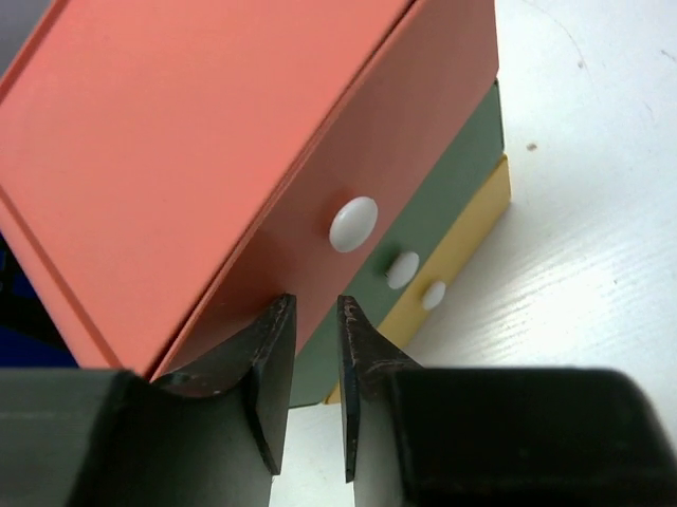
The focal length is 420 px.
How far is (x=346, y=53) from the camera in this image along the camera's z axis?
12.4 centimetres

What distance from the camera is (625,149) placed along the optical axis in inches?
11.16

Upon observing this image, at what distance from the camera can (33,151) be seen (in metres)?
0.19

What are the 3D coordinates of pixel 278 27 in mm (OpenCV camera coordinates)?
(-18, -78, 140)

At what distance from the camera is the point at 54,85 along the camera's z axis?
199 millimetres

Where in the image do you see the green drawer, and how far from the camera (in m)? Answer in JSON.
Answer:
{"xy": [444, 180], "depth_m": 0.203}

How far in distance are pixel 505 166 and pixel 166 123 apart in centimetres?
19.7

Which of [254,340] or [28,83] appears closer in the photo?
[254,340]

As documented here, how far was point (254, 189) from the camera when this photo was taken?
126mm

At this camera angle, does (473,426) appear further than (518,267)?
No

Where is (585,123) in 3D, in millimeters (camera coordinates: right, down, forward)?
(186, -98, 299)

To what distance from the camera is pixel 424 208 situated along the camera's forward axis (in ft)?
0.67

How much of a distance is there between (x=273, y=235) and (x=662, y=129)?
0.29 meters

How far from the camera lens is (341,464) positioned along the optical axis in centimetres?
31.1

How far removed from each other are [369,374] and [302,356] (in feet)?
0.40

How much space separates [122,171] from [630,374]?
0.30m

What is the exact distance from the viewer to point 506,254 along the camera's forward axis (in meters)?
0.30
